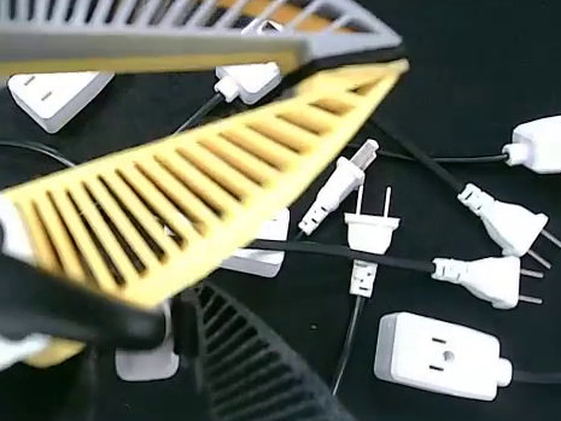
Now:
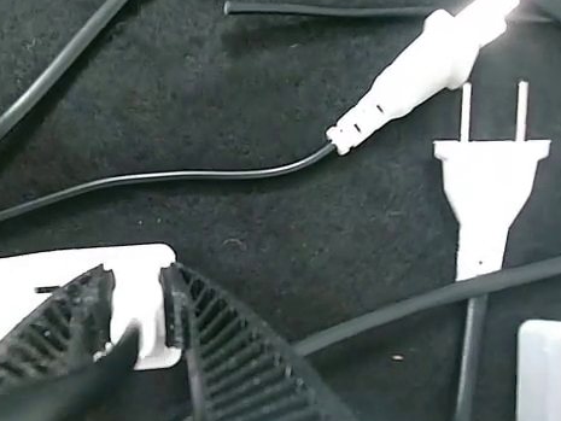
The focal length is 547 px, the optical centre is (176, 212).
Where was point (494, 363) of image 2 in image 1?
[365, 336]
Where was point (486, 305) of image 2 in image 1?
[364, 303]
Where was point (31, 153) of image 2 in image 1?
hidden
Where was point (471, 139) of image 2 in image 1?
[361, 213]
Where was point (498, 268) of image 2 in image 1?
[371, 284]
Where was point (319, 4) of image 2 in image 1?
hidden
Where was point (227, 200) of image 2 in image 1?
hidden
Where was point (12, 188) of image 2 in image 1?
hidden
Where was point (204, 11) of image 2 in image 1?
hidden
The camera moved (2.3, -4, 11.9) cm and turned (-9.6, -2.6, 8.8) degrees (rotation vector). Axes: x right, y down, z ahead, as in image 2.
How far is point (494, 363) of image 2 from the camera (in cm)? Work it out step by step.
In image 1: (365, 336)
Lens distortion: small
With the camera's turn undone = (365, 336) rotated by (9.6, 2.6, -8.8) degrees = (399, 212)
Disparity in y = 212 − 363 = -151 px
Pixels from centre = 212 − 212 = 0 px
Depth = (focal length × move down − pixels from centre × move ahead) / disparity = (547 × (-4) − 0 × 11.9) / (-151) = (-2188 − 0) / (-151) = -2188 / (-151) = 14.5 cm
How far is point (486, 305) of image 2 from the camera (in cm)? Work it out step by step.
In image 1: (364, 303)
Lens distortion: small
With the camera's turn undone = (364, 303) rotated by (9.6, 2.6, -8.8) degrees = (395, 180)
Disparity in y = 180 − 305 = -125 px
Pixels from centre = 180 − 212 = -32 px
Depth = (focal length × move down − pixels from centre × move ahead) / disparity = (547 × (-4) − (-32) × 11.9) / (-125) = (-2188 − (-380.8)) / (-125) = -1807.2 / (-125) = 14.5 cm
